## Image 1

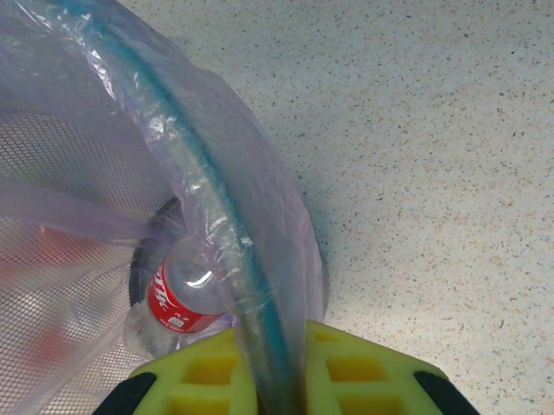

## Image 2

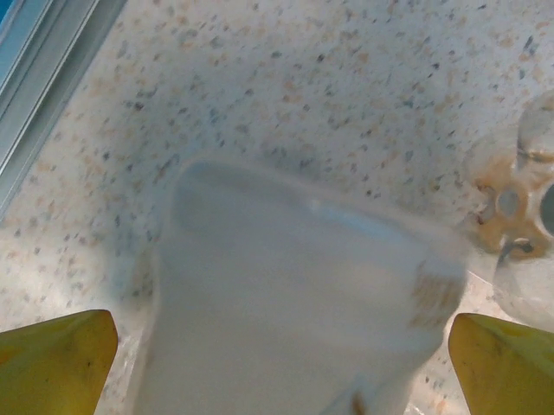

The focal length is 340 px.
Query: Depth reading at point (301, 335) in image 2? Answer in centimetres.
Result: 11.5
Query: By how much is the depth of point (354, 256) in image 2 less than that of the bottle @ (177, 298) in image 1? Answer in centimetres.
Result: 10.7
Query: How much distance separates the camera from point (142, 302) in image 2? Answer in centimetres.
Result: 11.8
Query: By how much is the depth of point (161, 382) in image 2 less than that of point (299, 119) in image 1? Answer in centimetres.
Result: 23.4
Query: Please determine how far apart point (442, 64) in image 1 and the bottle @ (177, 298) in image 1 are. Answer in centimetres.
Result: 31.6
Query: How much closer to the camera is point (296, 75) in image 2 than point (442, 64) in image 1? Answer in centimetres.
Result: 21.0
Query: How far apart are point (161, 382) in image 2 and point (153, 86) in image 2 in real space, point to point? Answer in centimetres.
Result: 10.3
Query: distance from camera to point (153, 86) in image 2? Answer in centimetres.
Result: 11.2
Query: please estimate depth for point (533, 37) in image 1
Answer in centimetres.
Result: 30.5
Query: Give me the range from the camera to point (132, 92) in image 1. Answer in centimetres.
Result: 6.8
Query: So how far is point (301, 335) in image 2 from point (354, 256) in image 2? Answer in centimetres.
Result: 3.2
